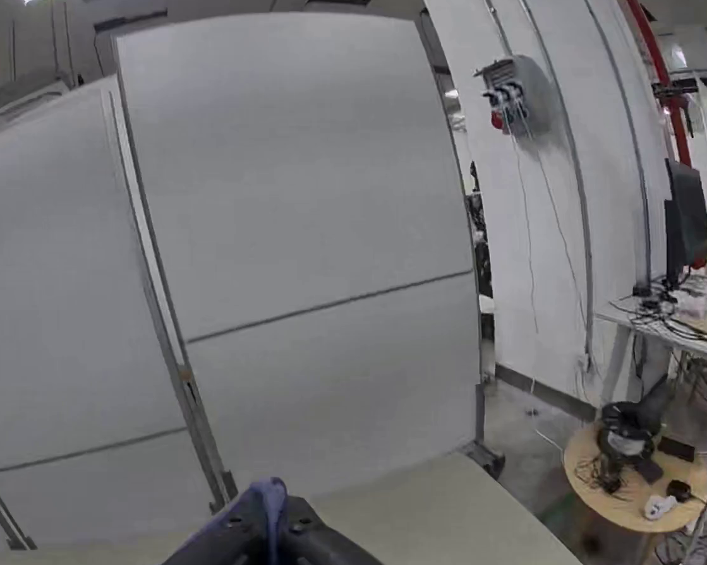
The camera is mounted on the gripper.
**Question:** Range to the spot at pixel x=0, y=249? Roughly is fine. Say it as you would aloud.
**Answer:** thirty-one inches

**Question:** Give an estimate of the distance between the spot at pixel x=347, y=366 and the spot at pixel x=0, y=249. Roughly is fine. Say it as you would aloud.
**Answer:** fifty-two inches

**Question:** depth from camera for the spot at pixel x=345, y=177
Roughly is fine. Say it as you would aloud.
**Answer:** forty-nine inches

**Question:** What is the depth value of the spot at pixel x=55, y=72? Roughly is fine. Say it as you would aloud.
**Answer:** one hundred inches

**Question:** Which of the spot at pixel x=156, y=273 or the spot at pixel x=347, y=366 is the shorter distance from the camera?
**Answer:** the spot at pixel x=156, y=273

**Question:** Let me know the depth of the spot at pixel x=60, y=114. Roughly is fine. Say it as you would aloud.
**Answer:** thirty-four inches

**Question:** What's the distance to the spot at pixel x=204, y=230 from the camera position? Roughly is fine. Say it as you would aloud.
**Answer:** forty-two inches

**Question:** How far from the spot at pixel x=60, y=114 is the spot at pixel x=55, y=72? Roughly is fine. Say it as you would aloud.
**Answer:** one hundred twenty-six inches

